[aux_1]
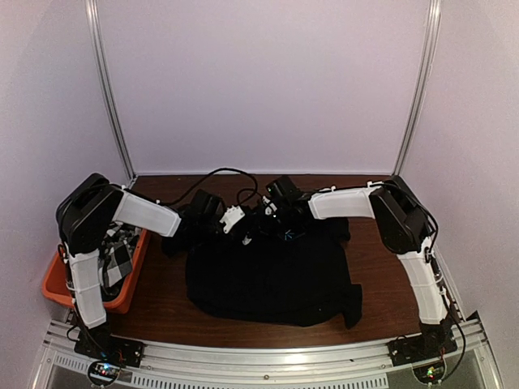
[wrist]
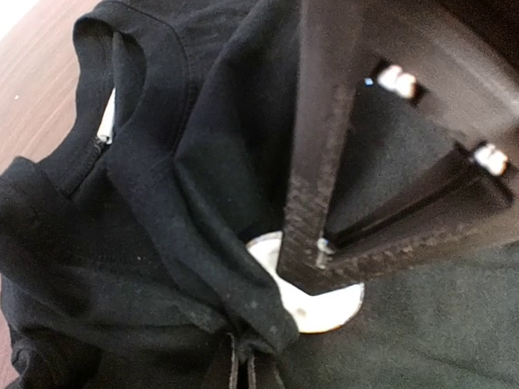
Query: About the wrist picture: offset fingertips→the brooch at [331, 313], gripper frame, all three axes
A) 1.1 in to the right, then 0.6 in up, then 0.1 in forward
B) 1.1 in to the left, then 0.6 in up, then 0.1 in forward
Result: A) 1.1 in to the right, then 0.6 in up, then 0.1 in forward
